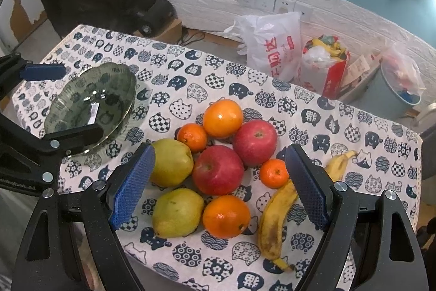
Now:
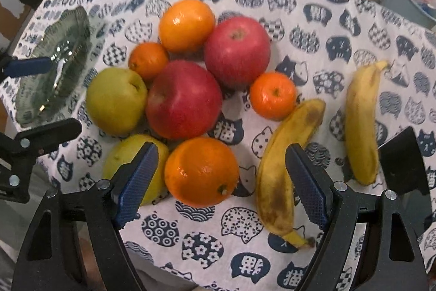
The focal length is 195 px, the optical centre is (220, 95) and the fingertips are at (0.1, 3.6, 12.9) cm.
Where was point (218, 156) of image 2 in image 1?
[240, 207]
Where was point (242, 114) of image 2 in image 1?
[251, 183]
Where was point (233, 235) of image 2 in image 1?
[239, 259]
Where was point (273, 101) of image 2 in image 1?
[275, 177]
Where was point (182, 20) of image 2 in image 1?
[223, 116]
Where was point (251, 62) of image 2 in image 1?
[265, 153]
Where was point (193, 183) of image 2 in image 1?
[225, 221]
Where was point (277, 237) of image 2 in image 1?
[269, 262]
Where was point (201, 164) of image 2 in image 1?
[231, 211]
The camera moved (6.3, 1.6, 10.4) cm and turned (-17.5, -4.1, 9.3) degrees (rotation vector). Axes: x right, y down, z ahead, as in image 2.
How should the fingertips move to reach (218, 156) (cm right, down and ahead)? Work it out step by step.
In image 1: (240, 207)
Lens distortion: too large to triangulate
Estimated depth ≈ 15.1 cm
Right of the camera ≈ -0.2 cm
Down from the camera ≈ 4.9 cm
Offset = (right, down, depth) - fingertips = (-0.2, 4.9, 15.1) - (0.1, 3.6, 12.9) = (-0.3, 1.3, 2.2) cm
Would closing now pinch that exact spot? no
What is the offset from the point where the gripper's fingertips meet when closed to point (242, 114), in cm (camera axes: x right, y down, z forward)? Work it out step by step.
In image 1: (251, 183)
Lens distortion: too large to triangulate
Estimated depth ≈ 21.0 cm
Right of the camera = (x - centre x) * depth / focal length = (242 - 220) * 21.0 / 195 = 2.4 cm
Down from the camera = (y - centre y) * depth / focal length = (114 - 95) * 21.0 / 195 = 2.0 cm
Offset = (right, down, depth) - fingertips = (2.4, 2.0, 21.0) - (0.1, 3.6, 12.9) = (2.3, -1.6, 8.1) cm
Would closing now pinch that exact spot? no
